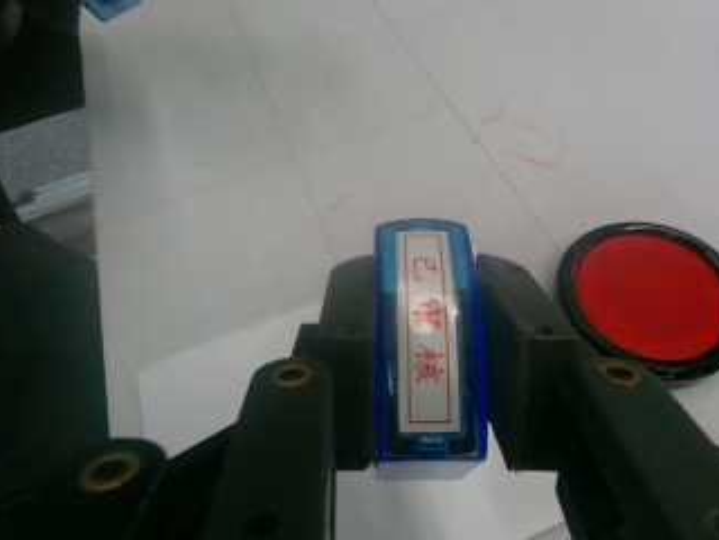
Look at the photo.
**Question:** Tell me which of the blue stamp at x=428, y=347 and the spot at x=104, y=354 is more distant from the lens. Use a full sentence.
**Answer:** Between the spot at x=104, y=354 and the blue stamp at x=428, y=347, the one that lies farther from the camera is the spot at x=104, y=354.

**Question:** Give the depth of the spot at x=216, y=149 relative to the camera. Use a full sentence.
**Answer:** The spot at x=216, y=149 has a depth from the camera of 27.3 centimetres.

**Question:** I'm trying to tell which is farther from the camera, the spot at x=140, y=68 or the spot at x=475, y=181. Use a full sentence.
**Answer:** Depth comparison of the spot at x=140, y=68 and the spot at x=475, y=181: the farther is the spot at x=140, y=68.

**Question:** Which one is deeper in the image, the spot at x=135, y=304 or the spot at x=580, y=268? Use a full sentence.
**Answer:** Of the pair the spot at x=580, y=268 and the spot at x=135, y=304, the one farther out is the spot at x=135, y=304.

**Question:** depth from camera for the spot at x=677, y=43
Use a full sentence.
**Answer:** The range from the camera to the spot at x=677, y=43 is 27.5 centimetres.

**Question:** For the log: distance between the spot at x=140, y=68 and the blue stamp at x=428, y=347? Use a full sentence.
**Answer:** The blue stamp at x=428, y=347 lies at a distance from the spot at x=140, y=68 of about 32.1 centimetres.

